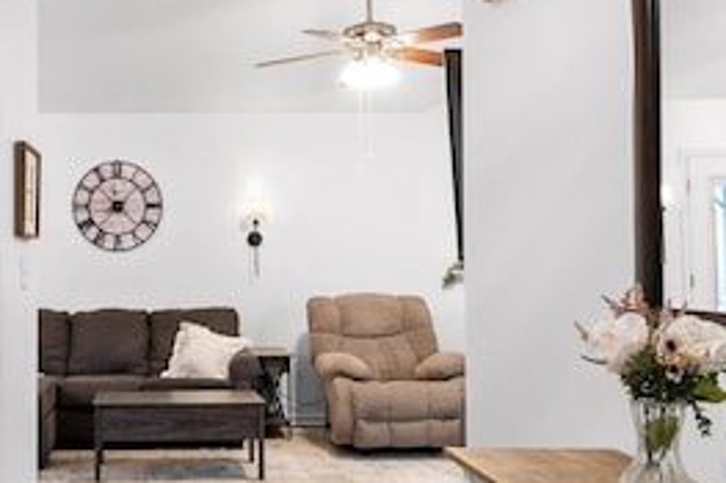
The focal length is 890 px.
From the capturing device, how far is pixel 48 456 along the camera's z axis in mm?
5223

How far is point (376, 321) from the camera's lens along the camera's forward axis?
6771 millimetres

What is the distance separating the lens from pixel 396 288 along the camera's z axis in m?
7.38

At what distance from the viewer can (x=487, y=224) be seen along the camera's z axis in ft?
10.4

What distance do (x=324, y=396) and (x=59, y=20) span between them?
329 centimetres

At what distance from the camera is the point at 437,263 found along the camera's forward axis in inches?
294

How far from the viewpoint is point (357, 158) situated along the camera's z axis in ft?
24.2

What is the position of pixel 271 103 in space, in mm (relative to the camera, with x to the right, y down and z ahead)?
(-736, -1079, 7080)

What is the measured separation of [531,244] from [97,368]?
13.7 ft

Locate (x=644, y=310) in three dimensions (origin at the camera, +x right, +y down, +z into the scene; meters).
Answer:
(0.47, 0.12, 1.70)

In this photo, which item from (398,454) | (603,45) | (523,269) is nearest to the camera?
(603,45)

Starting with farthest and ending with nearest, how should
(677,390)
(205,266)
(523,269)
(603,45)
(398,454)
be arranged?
1. (205,266)
2. (398,454)
3. (523,269)
4. (603,45)
5. (677,390)

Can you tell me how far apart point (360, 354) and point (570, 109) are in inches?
166

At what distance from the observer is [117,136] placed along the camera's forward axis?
694cm

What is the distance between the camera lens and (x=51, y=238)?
267 inches

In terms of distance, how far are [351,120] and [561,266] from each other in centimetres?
487

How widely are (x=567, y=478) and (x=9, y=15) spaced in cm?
242

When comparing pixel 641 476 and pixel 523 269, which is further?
pixel 523 269

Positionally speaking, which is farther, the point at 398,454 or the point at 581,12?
the point at 398,454

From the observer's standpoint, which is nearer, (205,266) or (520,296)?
(520,296)

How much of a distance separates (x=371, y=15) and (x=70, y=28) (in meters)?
1.94

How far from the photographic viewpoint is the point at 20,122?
10.7ft

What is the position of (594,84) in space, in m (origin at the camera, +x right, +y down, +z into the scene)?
(0.55, -0.39, 2.44)
